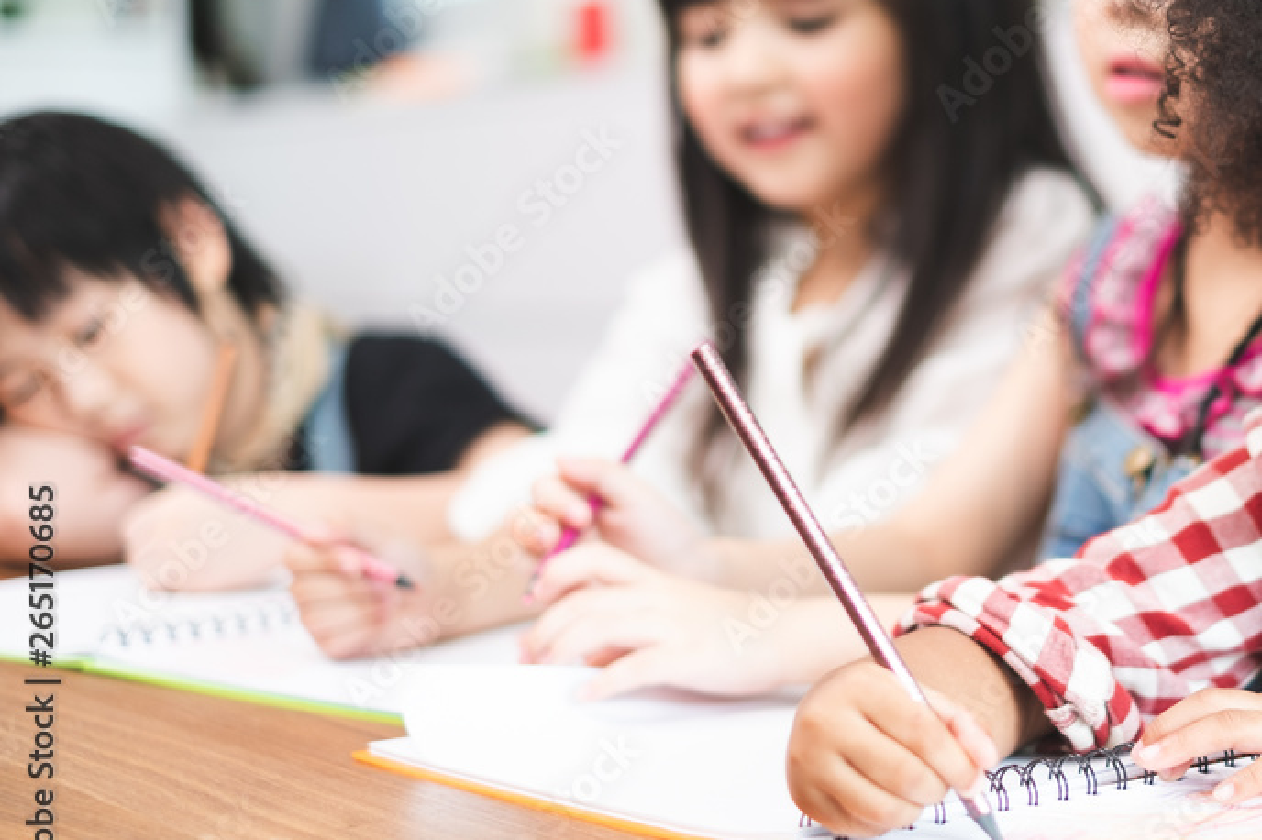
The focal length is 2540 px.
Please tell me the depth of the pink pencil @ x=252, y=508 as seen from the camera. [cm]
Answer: It's 101.8 cm away.
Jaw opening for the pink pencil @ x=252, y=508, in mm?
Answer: roughly 6 mm
